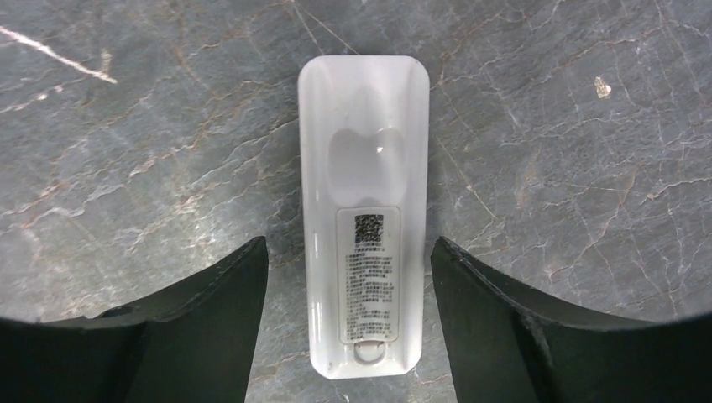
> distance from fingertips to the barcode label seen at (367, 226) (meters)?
0.017 meters.
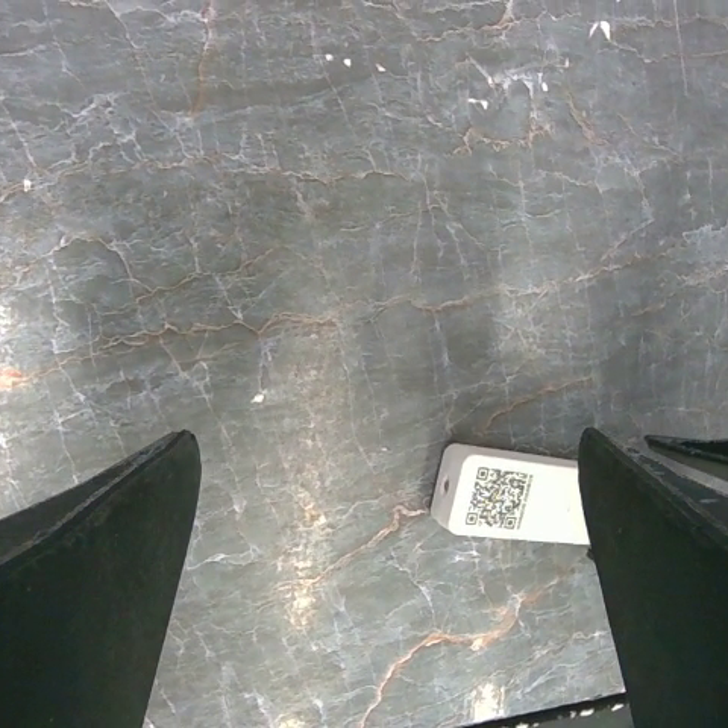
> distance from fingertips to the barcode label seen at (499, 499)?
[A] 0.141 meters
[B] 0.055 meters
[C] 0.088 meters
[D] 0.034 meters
A
